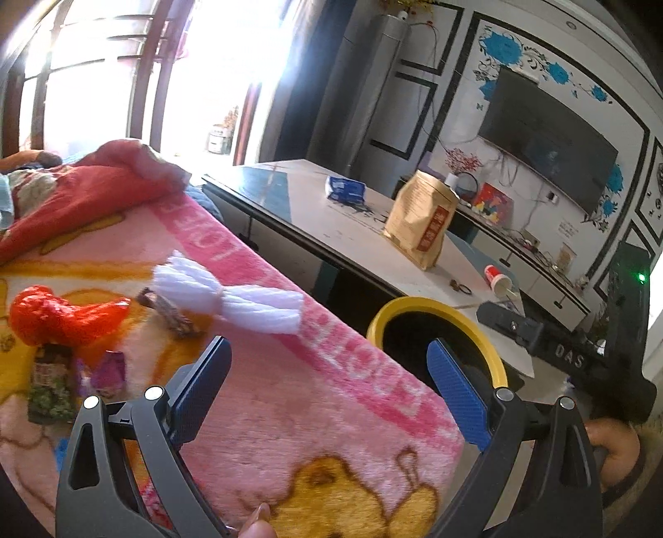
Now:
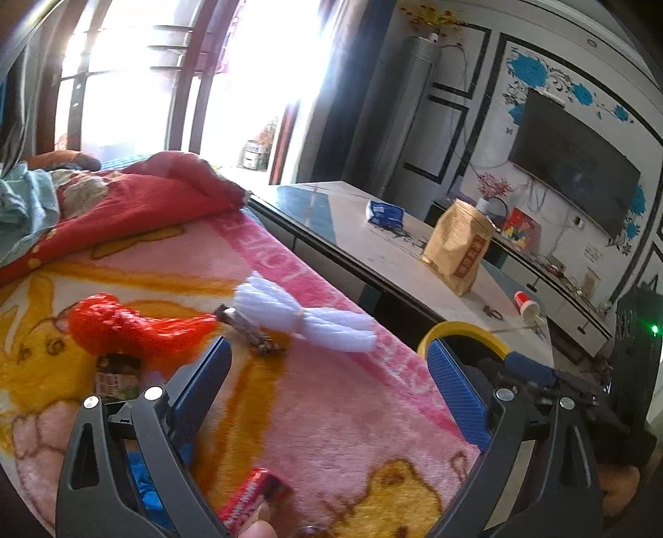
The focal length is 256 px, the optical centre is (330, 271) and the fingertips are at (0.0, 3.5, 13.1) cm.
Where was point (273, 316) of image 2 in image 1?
[189, 297]
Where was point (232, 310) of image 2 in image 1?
[152, 293]
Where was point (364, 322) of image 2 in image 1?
[293, 299]
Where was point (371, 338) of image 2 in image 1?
[295, 317]
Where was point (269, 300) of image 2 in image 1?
[186, 279]
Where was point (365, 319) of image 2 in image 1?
[294, 297]
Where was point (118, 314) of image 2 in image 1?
[46, 304]
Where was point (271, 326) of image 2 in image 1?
[192, 308]
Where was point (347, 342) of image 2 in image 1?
[269, 322]
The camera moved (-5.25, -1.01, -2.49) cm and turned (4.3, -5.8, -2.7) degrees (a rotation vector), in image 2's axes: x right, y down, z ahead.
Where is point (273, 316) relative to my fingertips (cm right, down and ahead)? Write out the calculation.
In image 1: (189, 297)
Lens distortion: too large to triangulate
Depth by eye ≈ 24.3 cm
Right of the camera ≈ -5.6 cm
Down from the camera ≈ 4.4 cm
From the fingertips = (right, down, depth) - fingertips = (-5.6, 4.4, 24.3) - (0.0, 3.5, 13.1) = (-5.6, 0.9, 11.2) cm
Is that point where the fingertips would close? no
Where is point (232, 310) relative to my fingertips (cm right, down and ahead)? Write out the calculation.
In image 1: (152, 293)
Lens distortion: too large to triangulate
Depth by eye ≈ 24.6 cm
Right of the camera ≈ -10.0 cm
Down from the camera ≈ 4.0 cm
From the fingertips = (right, down, depth) - fingertips = (-10.0, 4.0, 24.6) - (0.0, 3.5, 13.1) = (-10.0, 0.5, 11.5) cm
Is that point where the fingertips would close? no
